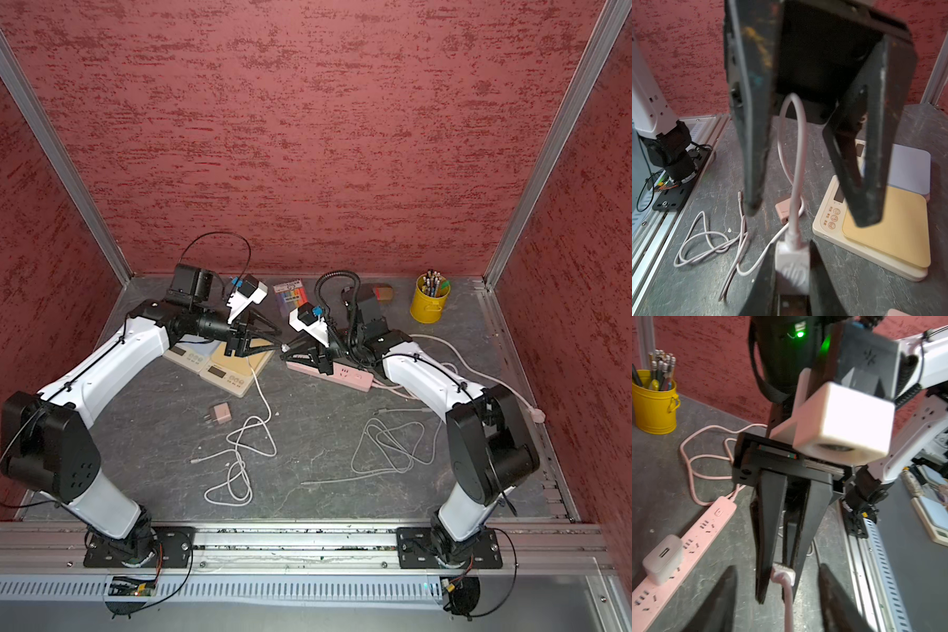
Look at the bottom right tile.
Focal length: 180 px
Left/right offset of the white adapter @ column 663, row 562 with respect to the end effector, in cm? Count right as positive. -14.7
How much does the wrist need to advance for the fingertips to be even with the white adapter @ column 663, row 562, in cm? 9.4
